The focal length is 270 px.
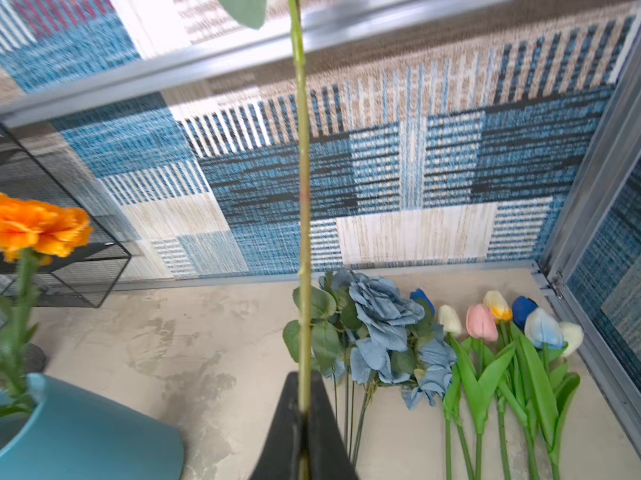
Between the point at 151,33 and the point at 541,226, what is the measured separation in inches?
24.39

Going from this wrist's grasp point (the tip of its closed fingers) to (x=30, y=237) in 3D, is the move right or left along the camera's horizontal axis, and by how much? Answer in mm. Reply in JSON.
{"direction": "left", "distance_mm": 194}

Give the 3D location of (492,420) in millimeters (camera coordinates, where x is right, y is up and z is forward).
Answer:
(201, -200, 336)

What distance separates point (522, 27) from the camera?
0.300 metres

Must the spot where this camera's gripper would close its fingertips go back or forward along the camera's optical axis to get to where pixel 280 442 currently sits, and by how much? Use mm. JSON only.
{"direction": "back", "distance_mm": 30}

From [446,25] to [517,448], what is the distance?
44.1cm

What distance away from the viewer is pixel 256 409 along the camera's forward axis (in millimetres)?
387

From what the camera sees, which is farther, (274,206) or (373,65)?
(274,206)

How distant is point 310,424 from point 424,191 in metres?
0.420

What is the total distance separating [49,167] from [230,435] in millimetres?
543

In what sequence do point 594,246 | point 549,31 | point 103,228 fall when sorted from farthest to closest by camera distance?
1. point 103,228
2. point 594,246
3. point 549,31

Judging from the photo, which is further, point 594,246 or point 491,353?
point 594,246

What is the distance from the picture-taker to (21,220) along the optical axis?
174mm

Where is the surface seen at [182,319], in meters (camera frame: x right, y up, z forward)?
(-0.279, -0.149, 0.528)

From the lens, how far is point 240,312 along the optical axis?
51.2 cm

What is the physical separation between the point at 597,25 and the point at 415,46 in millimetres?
175

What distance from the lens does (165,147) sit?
0.426 metres

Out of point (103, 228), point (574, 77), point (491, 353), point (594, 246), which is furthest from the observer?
point (103, 228)

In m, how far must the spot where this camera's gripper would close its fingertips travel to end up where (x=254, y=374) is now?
0.375

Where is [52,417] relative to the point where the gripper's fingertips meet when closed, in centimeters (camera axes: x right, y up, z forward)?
(-21.8, -9.0, 11.9)

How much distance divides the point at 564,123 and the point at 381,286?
29.9cm

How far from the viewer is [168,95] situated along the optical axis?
14.56 inches

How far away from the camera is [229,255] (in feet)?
1.878

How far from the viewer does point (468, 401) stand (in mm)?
341

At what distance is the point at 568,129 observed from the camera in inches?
14.30

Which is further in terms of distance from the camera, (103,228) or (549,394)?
(103,228)

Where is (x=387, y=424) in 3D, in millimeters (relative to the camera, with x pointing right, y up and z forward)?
(83, -217, 349)
